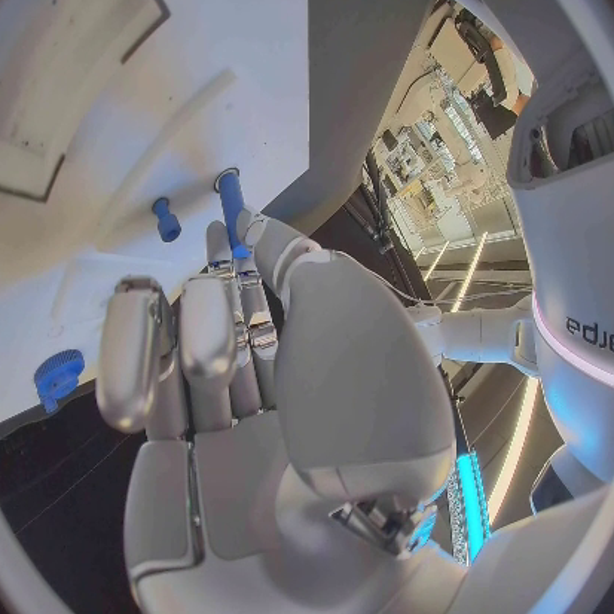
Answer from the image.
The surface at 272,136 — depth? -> Estimated at 13.5 centimeters.
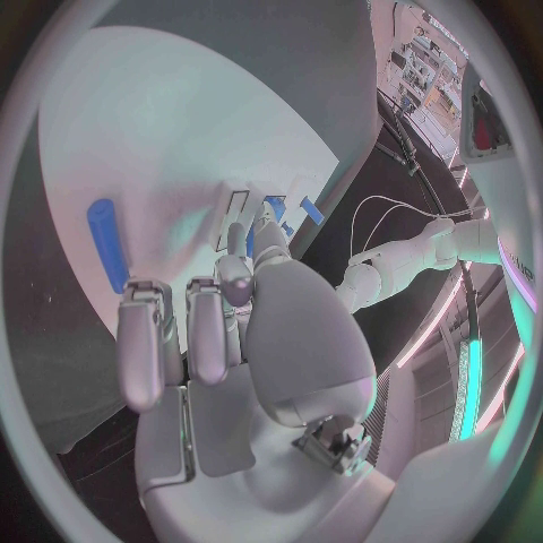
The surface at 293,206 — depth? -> Estimated at 24.2 centimeters.
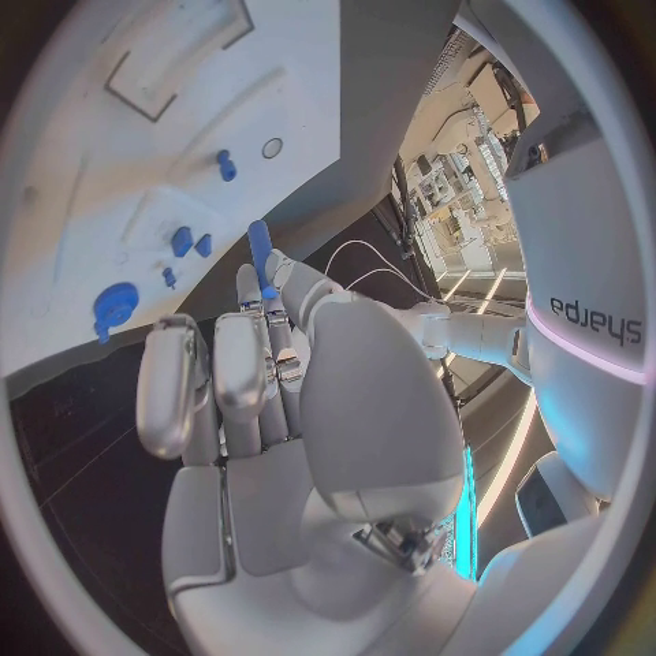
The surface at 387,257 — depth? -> Estimated at 66.6 centimeters.
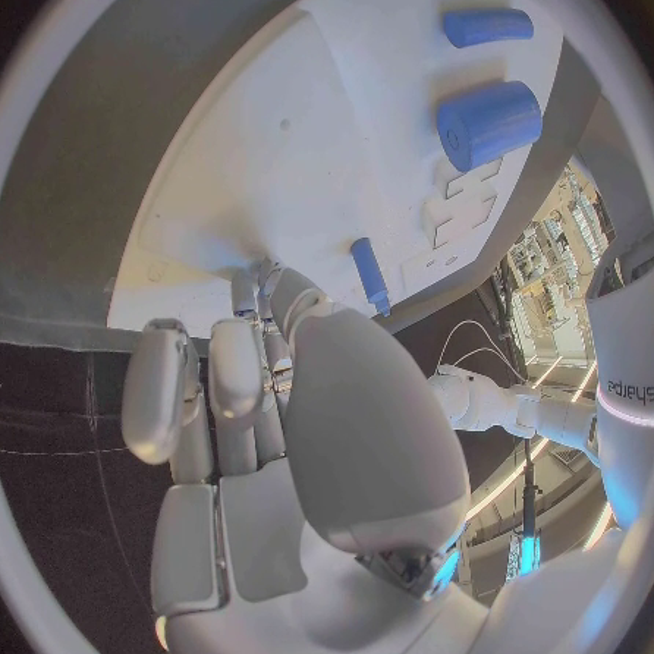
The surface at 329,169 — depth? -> Estimated at 10.2 centimeters.
